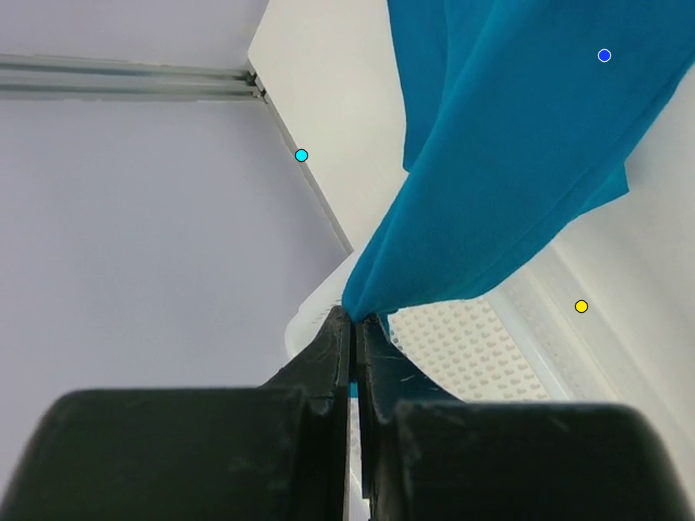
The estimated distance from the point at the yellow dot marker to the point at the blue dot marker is seven inches.
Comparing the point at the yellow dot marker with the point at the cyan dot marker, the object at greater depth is the point at the cyan dot marker.
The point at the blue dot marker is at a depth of eleven inches.
